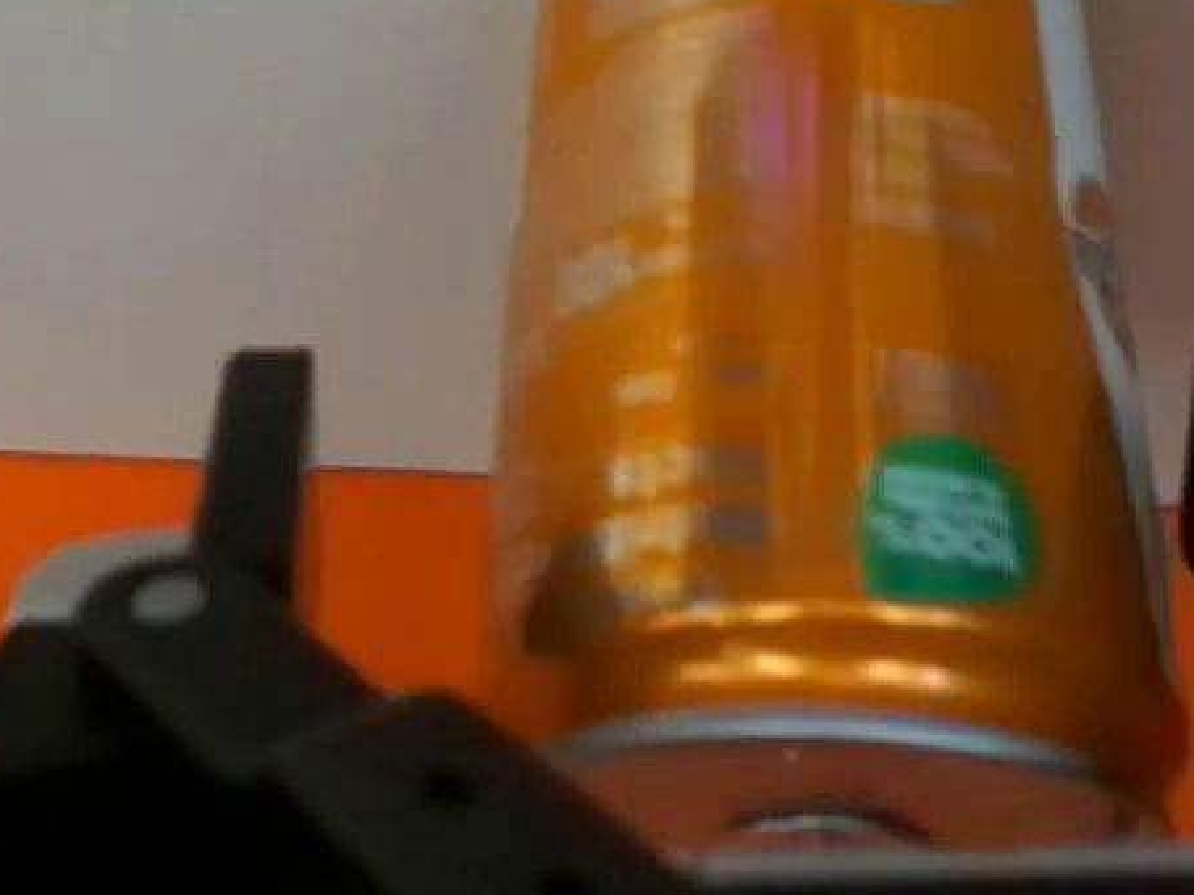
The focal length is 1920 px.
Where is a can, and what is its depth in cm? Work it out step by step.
Pixel: (814, 195)
Edge pixels: (507, 301), (1121, 295)
Apparent size = √((1121 - 507)² + (301 - 295)²) = 614 px
True size ≈ 5.2 cm
Depth = focal length · true size / apparent size = 1920 · 5.2 / 614 = 16.3 cm
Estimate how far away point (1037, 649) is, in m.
0.136
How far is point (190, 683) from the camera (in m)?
0.107
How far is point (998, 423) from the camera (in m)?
0.146
